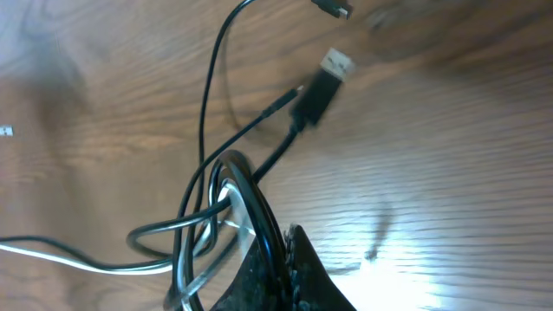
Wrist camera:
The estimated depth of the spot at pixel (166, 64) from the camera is 299mm.
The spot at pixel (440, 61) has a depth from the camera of 175mm.
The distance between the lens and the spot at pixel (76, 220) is 440mm.
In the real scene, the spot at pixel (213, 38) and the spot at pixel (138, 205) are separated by 227mm, point to point.
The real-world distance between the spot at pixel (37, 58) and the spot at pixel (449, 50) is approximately 577mm.
